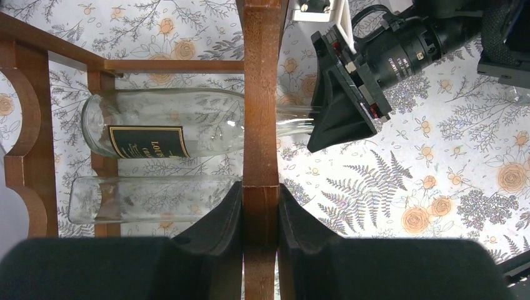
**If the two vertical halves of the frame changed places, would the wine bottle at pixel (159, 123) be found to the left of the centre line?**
No.

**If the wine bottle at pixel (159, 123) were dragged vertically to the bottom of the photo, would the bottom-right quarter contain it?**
No.

